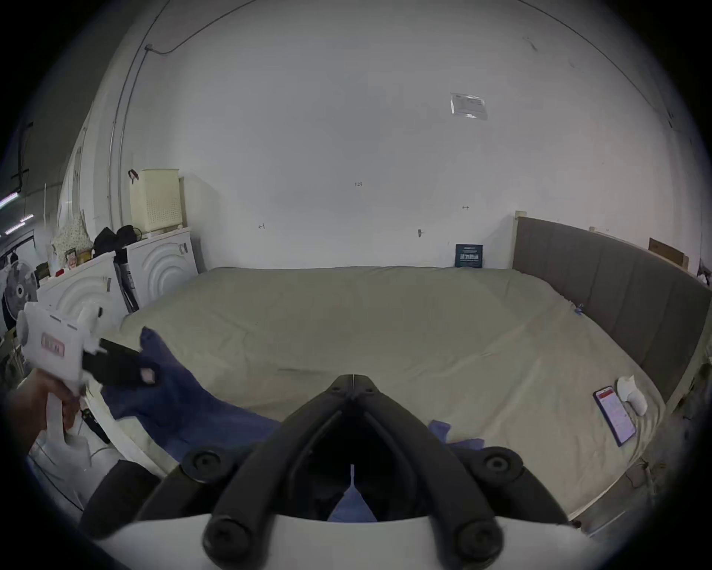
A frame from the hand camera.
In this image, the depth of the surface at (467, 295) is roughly 72.2 cm.
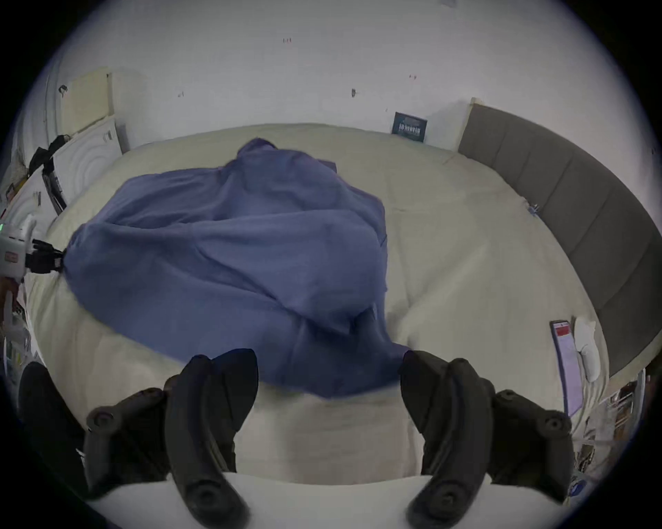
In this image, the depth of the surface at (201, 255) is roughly 20.4 cm.
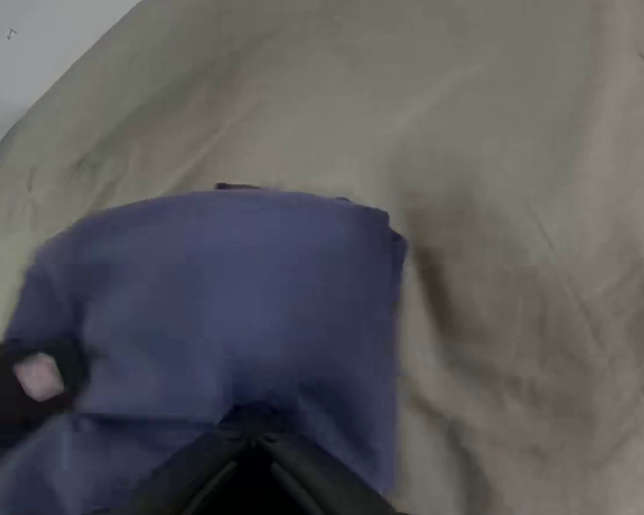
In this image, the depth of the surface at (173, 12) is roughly 37.9 cm.
